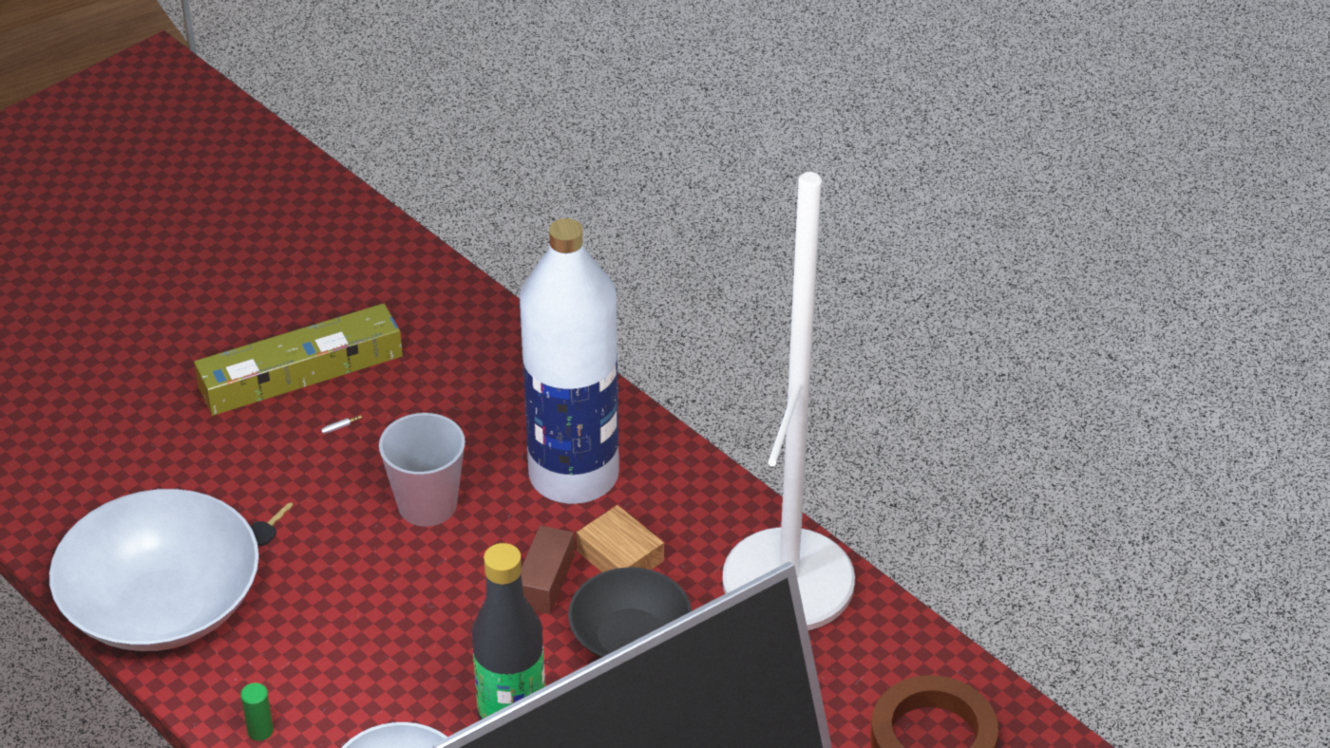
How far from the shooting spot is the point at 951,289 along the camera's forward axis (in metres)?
3.712

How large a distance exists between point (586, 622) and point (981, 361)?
1.382 m

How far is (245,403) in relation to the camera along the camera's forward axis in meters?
2.563

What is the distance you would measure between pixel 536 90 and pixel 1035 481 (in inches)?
43.24

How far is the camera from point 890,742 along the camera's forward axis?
223.4cm

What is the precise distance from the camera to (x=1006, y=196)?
152.02 inches

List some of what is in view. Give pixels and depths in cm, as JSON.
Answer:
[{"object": "bowl", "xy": [154, 569], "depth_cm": 240.3}, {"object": "bottle", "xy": [505, 636], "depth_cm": 214.7}]

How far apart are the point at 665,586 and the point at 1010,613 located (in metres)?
1.017

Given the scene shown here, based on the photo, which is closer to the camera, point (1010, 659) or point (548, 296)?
point (548, 296)

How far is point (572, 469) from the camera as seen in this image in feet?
7.995

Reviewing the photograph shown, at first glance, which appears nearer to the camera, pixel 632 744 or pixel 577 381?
pixel 632 744

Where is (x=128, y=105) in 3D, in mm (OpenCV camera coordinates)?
(-608, -304, 2910)

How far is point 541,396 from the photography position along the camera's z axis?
2.380 metres

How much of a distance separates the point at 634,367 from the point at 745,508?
1142 millimetres

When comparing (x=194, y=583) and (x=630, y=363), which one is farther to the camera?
(x=630, y=363)

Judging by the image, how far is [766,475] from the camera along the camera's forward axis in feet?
11.305

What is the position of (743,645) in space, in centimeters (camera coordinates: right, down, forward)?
(6.5, 22.5, 213.2)

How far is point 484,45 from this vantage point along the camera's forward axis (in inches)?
162.57
